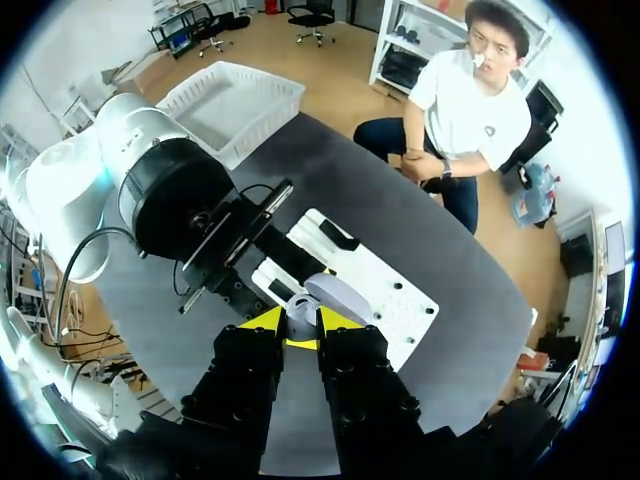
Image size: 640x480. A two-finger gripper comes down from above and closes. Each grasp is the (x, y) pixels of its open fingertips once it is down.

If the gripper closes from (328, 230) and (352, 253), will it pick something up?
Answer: No

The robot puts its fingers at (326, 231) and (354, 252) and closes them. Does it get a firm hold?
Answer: No

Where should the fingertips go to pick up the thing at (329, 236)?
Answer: [[329, 249], [344, 229]]

